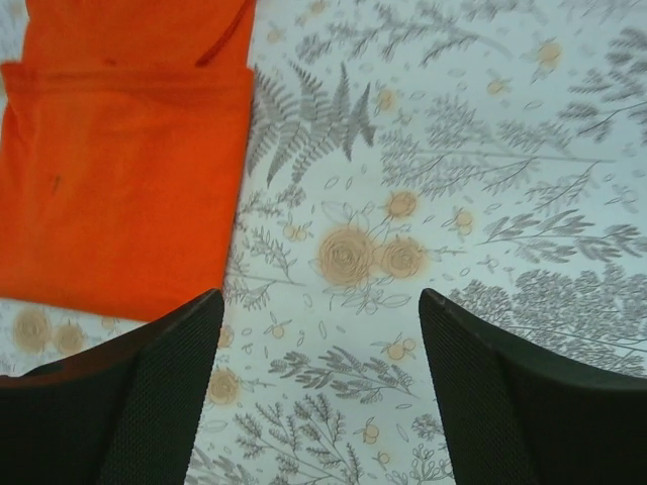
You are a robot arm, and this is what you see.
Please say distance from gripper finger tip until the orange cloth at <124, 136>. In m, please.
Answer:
Approximately 0.264 meters.
